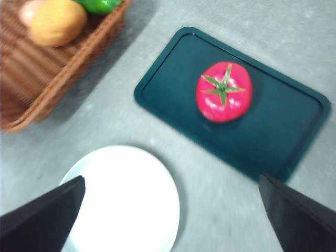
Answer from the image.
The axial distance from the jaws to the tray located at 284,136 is 207 millimeters.
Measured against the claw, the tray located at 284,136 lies right.
